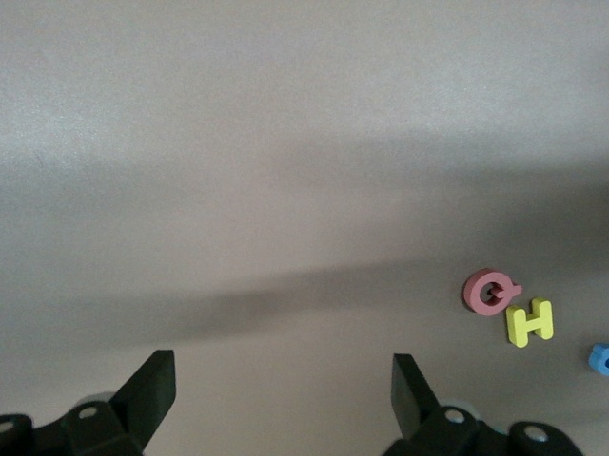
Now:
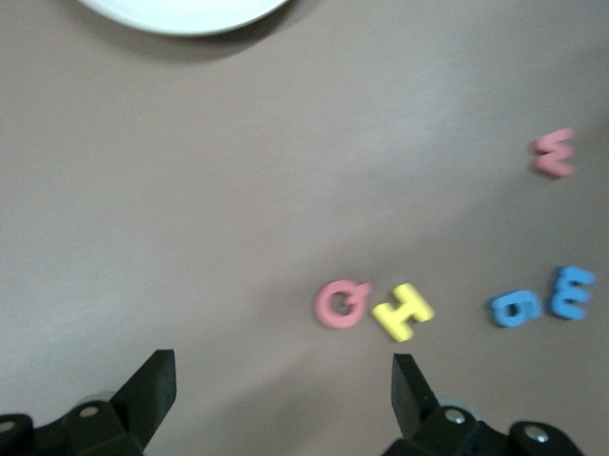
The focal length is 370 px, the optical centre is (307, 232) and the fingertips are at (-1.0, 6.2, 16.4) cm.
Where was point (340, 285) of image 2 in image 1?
[498, 277]
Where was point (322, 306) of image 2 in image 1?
[475, 288]
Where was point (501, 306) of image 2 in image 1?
[603, 356]
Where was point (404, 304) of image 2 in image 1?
[537, 318]
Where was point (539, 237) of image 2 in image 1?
out of view
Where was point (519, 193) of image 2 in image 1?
out of view
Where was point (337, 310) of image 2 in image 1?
[482, 296]
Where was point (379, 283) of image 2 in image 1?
[527, 290]
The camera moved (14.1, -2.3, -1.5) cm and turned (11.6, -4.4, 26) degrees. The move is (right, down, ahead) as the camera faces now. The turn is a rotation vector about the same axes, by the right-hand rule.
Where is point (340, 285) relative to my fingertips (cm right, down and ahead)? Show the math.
Match in image 1: (498, 277)
Lens distortion: small
Without the rotation = (498, 277) rotated by (-11.6, 4.4, -26) degrees = (557, 254)
Disparity in x = 557 − 340 = 217 px
Pixels from centre = 557 − 307 = 250 px
Depth = (focal length × move right − pixels from centre × move ahead) ÷ disparity = (370 × 14.1 − 250 × (-1.5)) ÷ 217 = (5217 − (-375)) ÷ 217 = 5592 ÷ 217 = 25.8 cm
Right of the camera = (x − centre x) × depth ÷ focal length = (340 − 307) × 25.8 ÷ 370 = 2.3 cm
Down from the camera = (y − centre y) × depth ÷ focal length = (285 − 232) × 25.8 ÷ 370 = 3.7 cm
From the fingertips = (right, down, depth) − fingertips = (2.3, 3.7, 25.8) − (-1.0, 6.2, 16.4) = (3.3, -2.5, 9.4) cm
Between the fingers? no
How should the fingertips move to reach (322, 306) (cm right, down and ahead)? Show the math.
Match in image 1: (475, 288)
Lens distortion: small
Without the rotation = (475, 288) rotated by (-11.6, 4.4, -26) degrees = (541, 275)
Disparity in x = 541 − 322 = 219 px
Pixels from centre = 541 − 307 = 234 px
Depth = (focal length × move right − pixels from centre × move ahead) ÷ disparity = (370 × 14.1 − 234 × (-1.5)) ÷ 219 = (5217 − (-351)) ÷ 219 = 5568 ÷ 219 = 25.4 cm
Right of the camera = (x − centre x) × depth ÷ focal length = (322 − 307) × 25.4 ÷ 370 = 1.0 cm
Down from the camera = (y − centre y) × depth ÷ focal length = (306 − 232) × 25.4 ÷ 370 = 5.1 cm
From the fingertips = (right, down, depth) − fingertips = (1.0, 5.1, 25.4) − (-1.0, 6.2, 16.4) = (2.0, -1.1, 9.0) cm
Between the fingers? no
